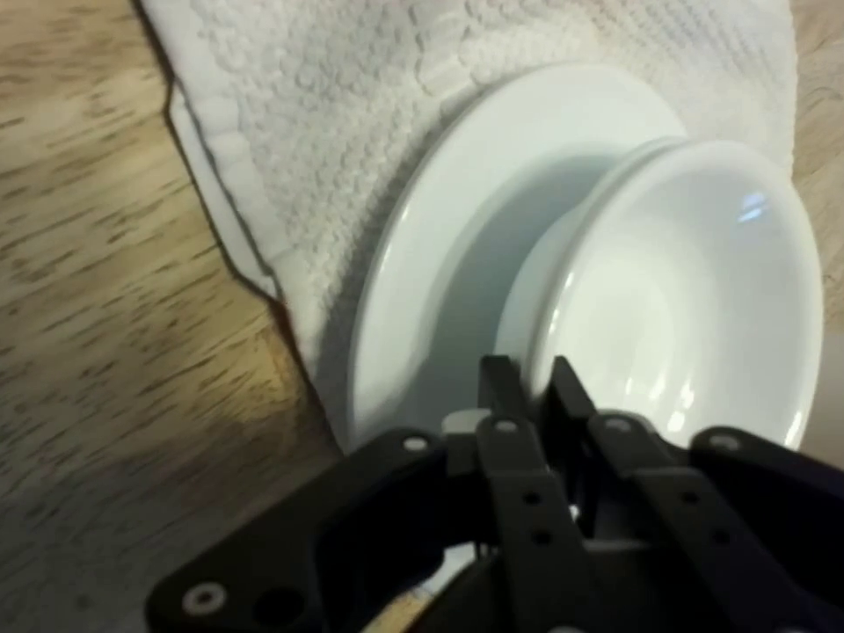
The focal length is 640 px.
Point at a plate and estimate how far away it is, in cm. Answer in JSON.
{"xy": [529, 148], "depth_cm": 17.5}
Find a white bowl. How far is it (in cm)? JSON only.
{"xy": [665, 288], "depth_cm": 21.9}
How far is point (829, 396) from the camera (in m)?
0.29
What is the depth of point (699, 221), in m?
0.20
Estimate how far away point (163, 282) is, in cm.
14.2
